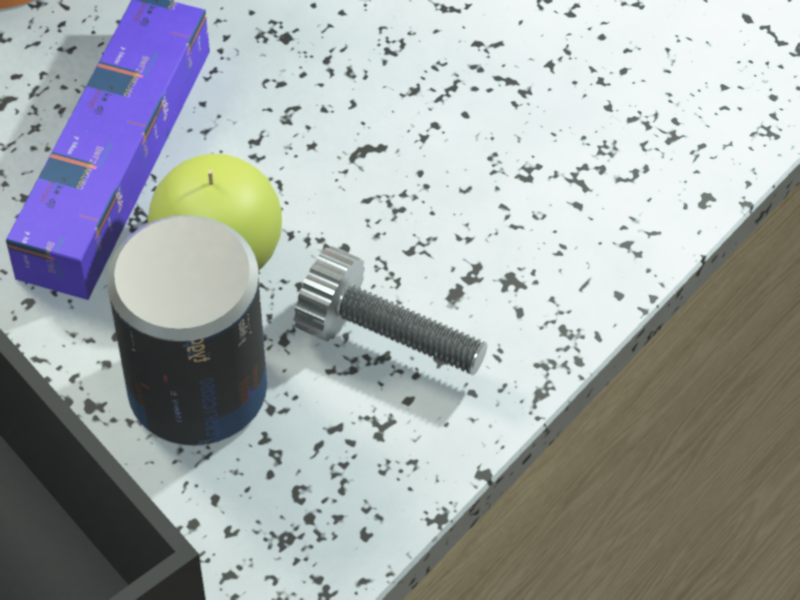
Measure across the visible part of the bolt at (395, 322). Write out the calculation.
Physical size ≈ 10.2 cm
Edge pixels: (304, 282), (482, 361)
Size in the image = √((482 − 304)² + (361 − 282)²) = 195 px
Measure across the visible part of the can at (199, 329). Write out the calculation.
Physical size ≈ 7.2 cm
Edge pixels: (116, 336), (262, 324)
Size in the image = √((262 − 116)² + (336 − 324)²) = 146 px
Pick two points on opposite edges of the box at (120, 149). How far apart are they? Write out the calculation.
Physical size ≈ 5.5 cm
Edge pixels: (67, 123), (153, 165)
Size in the image = √((153 − 67)² + (165 − 123)²) = 96 px
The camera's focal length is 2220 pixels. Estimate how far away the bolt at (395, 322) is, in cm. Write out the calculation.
Depth = focal length × physical size / size in the image = 2220 × 10.2 / 195 = 116.1 cm
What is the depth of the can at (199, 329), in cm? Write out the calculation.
Depth = focal length × physical size / size in the image = 2220 × 7.2 / 146 = 109.5 cm
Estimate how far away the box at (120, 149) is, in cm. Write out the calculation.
Depth = focal length × physical size / size in the image = 2220 × 5.5 / 96 = 127.2 cm
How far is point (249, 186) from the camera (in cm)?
117.5
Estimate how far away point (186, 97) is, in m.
1.284
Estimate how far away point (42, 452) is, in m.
1.098
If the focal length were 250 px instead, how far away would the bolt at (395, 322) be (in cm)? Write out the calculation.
Depth = focal length × physical size / size in the image = 250 × 10.2 / 195 = 13.1 cm
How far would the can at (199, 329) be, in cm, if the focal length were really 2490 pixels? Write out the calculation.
Depth = focal length × physical size / size in the image = 2490 × 7.2 / 146 = 122.8 cm
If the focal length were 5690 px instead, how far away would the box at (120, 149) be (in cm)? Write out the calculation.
Depth = focal length × physical size / size in the image = 5690 × 5.5 / 96 = 326.0 cm
